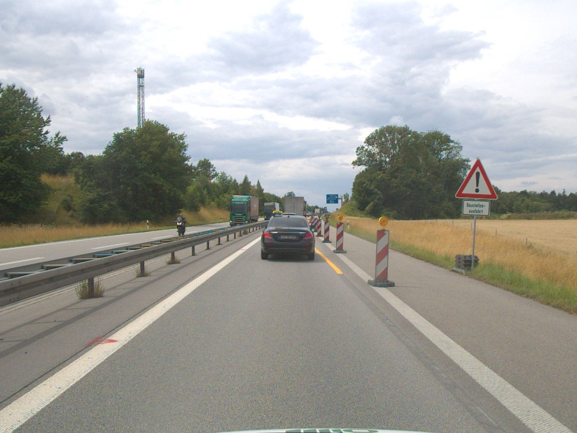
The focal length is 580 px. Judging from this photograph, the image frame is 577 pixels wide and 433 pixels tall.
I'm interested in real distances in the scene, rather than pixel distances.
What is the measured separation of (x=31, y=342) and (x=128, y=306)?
266 cm

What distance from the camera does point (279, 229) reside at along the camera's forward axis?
1993 centimetres

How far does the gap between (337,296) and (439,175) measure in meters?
6.16

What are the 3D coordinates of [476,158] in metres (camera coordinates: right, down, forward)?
(5.12, -1.50, 15.67)

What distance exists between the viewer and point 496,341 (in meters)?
7.15

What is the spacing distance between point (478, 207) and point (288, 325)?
9.18 m

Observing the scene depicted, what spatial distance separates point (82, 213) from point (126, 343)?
69163 mm

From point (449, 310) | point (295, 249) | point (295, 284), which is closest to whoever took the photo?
point (449, 310)

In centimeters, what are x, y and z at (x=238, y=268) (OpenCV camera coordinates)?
(-142, 139, 1649)

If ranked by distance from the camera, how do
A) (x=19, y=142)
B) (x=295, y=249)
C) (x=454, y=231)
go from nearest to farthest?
(x=295, y=249) < (x=454, y=231) < (x=19, y=142)

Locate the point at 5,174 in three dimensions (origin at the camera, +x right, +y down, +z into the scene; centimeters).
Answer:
(-2958, -423, 6155)

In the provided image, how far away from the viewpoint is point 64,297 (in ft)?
40.0

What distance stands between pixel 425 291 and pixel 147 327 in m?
6.12

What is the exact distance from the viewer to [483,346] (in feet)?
22.7

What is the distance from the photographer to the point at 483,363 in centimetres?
610

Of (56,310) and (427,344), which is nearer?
(427,344)

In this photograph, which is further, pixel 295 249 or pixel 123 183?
pixel 123 183

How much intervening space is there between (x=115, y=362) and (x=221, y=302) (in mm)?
4172

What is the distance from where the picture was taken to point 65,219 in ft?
234

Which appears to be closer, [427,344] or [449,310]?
[427,344]

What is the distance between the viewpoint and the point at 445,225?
51.0 meters

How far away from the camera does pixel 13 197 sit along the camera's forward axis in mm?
61470

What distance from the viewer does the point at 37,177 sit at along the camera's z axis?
2586 inches
